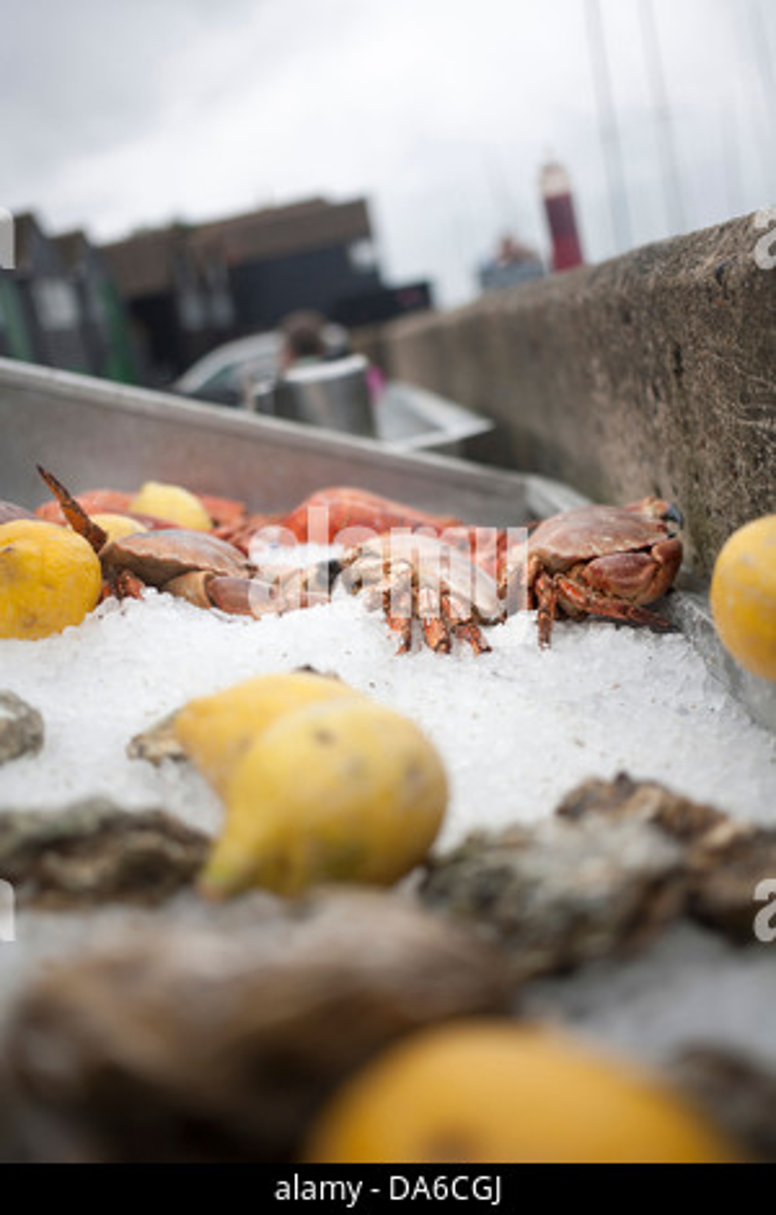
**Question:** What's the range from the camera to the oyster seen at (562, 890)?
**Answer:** It's roughly 505 mm from the lens.

